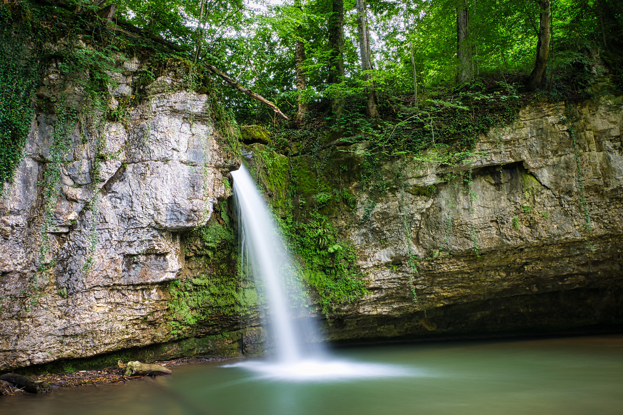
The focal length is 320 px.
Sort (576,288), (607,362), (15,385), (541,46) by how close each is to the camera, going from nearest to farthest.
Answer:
(15,385) → (607,362) → (541,46) → (576,288)

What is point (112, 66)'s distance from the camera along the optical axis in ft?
21.3

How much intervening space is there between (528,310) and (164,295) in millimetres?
9917

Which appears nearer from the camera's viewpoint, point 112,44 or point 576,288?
point 112,44

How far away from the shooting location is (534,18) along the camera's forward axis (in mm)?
8070

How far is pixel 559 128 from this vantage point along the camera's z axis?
755cm

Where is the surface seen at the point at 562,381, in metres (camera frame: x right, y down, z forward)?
(4.15, 2.86, 5.33)

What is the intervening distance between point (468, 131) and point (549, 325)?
21.2 ft

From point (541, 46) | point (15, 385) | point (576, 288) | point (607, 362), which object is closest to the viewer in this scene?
point (15, 385)

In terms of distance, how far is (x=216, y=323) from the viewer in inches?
304

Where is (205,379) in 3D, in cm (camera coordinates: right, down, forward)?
(-199, 322, 605)

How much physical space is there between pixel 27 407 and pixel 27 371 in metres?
1.60

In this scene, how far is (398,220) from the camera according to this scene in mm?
8148

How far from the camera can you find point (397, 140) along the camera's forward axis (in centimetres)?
851

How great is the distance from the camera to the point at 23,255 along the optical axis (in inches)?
216

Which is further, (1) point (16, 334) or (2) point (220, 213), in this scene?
(2) point (220, 213)

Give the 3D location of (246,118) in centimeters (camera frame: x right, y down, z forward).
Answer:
(-218, -296, 1078)

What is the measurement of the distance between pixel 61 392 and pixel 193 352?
281 cm

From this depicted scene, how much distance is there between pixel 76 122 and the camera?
240 inches

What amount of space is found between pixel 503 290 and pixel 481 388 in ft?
14.6

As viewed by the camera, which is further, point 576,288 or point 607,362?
point 576,288

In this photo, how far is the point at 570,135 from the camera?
7.47 meters

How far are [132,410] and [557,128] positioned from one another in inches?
391
